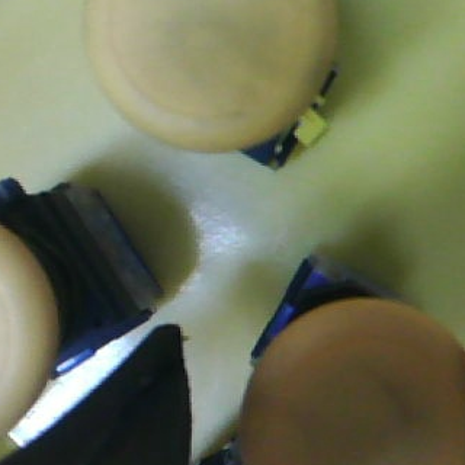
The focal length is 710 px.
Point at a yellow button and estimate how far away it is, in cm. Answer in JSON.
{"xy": [212, 10], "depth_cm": 10.9}
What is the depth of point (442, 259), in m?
0.185
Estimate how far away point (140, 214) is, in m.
0.183
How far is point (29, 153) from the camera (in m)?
0.182
